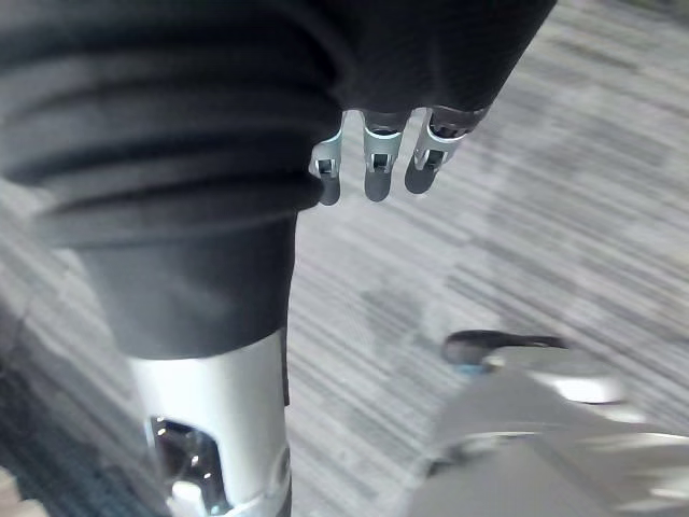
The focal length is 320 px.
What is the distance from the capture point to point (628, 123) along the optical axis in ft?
1.600

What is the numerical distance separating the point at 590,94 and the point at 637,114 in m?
0.073

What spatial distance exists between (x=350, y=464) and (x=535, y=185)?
61.4cm

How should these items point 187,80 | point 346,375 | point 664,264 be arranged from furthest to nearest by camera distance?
point 346,375, point 664,264, point 187,80

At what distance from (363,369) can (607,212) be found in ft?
1.575

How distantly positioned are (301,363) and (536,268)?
0.474 m

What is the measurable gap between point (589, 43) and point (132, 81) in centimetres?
71.1

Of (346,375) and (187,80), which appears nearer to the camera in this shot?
(187,80)

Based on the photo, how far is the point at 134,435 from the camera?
2.498 feet

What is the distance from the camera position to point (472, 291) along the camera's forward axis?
1.860 feet

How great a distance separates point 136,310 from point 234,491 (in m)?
0.038

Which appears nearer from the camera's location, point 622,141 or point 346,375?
point 622,141

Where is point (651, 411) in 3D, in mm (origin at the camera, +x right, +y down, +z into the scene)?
(468, 208, 477)

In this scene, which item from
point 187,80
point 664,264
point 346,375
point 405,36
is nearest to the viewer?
point 187,80

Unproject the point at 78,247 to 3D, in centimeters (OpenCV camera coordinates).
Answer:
(-3.9, -0.4, 4.9)

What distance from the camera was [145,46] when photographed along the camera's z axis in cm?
3.9

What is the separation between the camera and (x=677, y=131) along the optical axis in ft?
1.527

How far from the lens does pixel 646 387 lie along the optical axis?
0.479 m

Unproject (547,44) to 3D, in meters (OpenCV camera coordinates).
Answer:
(0.342, -0.367, 0.526)

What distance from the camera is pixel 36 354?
91.6 centimetres

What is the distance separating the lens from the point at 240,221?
0.167ft

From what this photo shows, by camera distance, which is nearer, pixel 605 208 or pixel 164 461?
pixel 164 461

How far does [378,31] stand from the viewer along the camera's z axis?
0.203 ft
